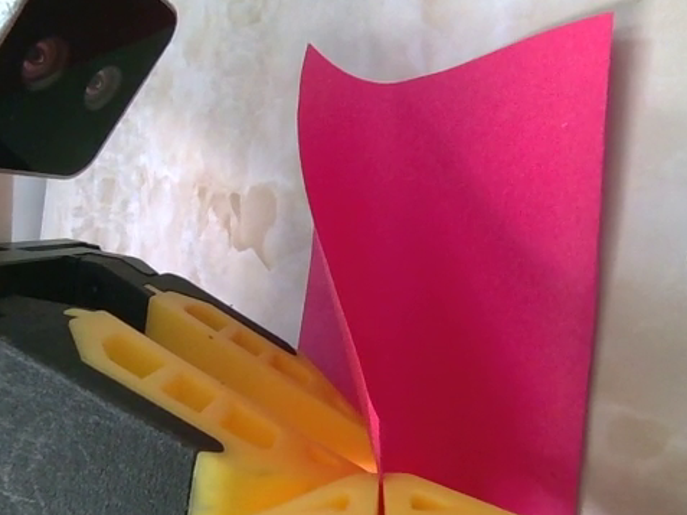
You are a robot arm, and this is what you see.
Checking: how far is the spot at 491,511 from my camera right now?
7.3 cm, roughly.
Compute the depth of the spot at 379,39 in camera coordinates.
About 15.5 cm.
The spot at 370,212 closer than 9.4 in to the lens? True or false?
true
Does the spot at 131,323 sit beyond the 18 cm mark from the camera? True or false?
false
